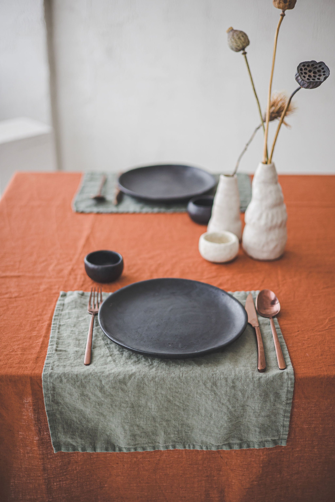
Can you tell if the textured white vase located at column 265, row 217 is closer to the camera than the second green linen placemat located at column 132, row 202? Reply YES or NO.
YES
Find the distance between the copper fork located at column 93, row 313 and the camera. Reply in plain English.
Close to 113.3 centimetres.
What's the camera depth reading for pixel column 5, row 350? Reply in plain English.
Roughly 105.8 centimetres from the viewpoint.
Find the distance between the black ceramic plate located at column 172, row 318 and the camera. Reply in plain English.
Roughly 113.9 centimetres from the viewpoint.
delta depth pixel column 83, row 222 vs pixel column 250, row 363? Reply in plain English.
About 48.2 centimetres further away.
